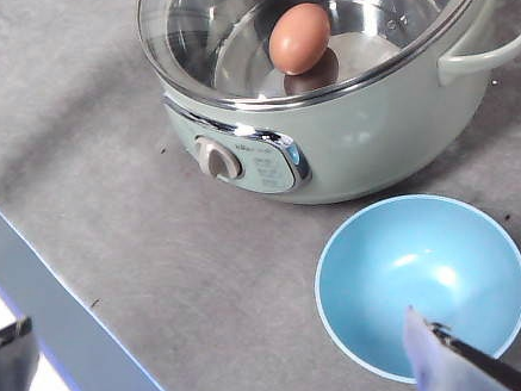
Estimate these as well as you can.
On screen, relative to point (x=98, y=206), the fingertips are lower.
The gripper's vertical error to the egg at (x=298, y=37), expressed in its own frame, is 2.4 inches up.
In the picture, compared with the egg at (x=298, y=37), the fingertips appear lower.
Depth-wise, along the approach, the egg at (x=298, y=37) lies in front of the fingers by 12.3 inches.
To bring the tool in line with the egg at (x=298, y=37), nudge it right.
